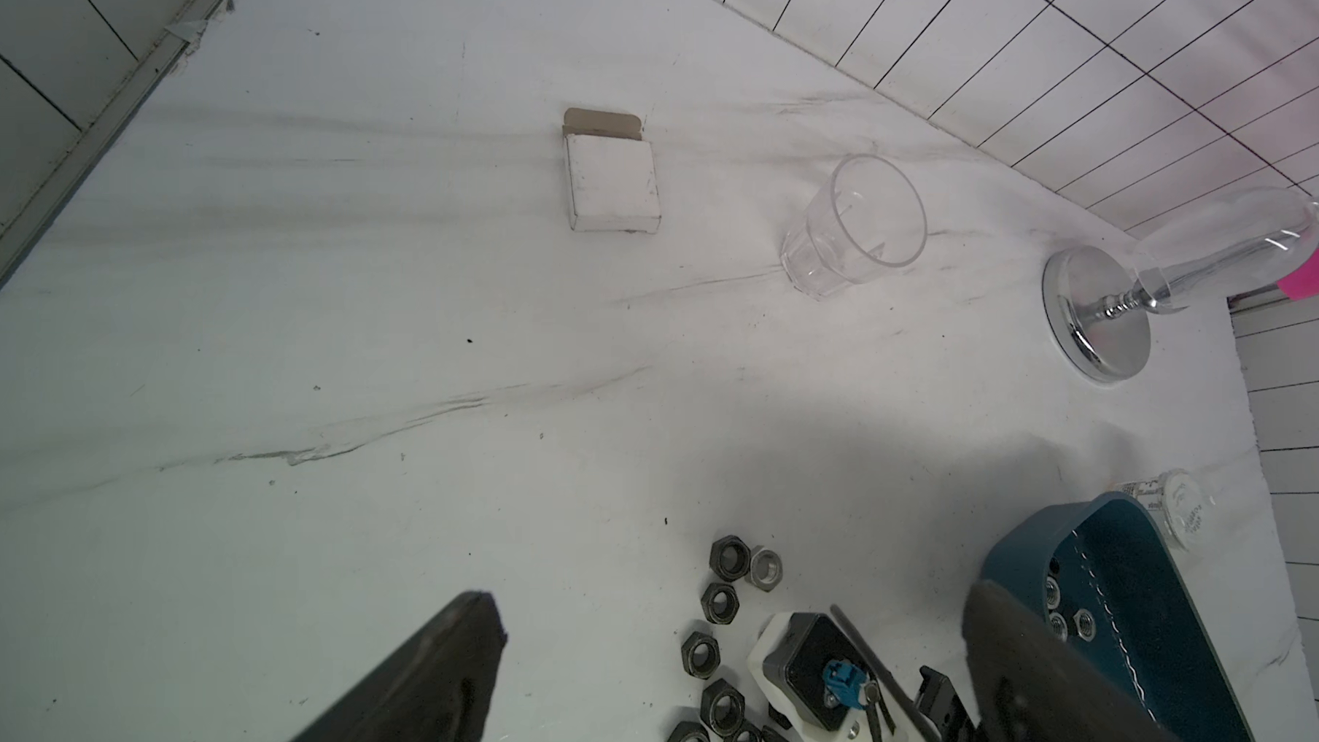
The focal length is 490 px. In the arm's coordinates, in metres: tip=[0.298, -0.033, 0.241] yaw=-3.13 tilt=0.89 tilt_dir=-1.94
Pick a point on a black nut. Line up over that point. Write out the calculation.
Black nut: at (700, 648)
Going straight down, the gripper lands at: (552, 545)
Offset right in the image ≈ 0.093 m
Offset up in the image ≈ -0.057 m
Image right, in the arm's axes = (cos(yaw), sin(yaw)) = (cos(-3.13), sin(-3.13)) = (-1.000, -0.012)
Image up, in the arm's axes = (-sin(yaw), cos(yaw)) = (0.012, -1.000)
Move = offset right × image right + offset up × image up = 0.093 × (-1.000, -0.012) + (-0.057) × (0.012, -1.000) = (-0.094, 0.056) m
New position = tip + move = (0.298, -0.033) + (-0.094, 0.056) = (0.204, 0.023) m
Length of the move = √((-0.094)² + 0.056²) = 0.109 m
Lined up already (within 0.02 m)? 0.109 ≥ 0.02, so no
